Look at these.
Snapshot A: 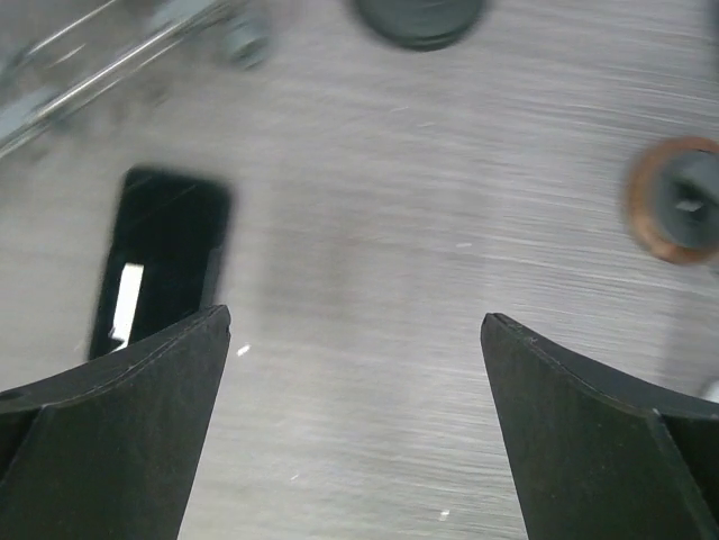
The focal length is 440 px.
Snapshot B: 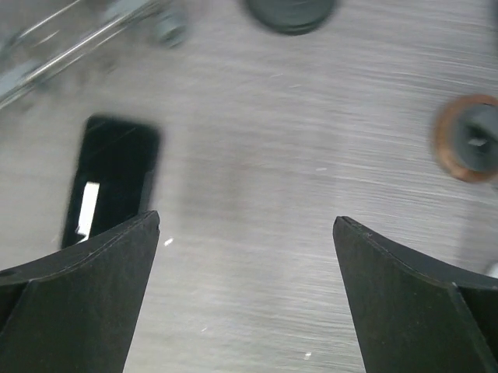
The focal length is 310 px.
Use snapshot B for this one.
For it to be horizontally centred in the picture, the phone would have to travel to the right.
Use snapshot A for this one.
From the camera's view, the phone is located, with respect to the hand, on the left.
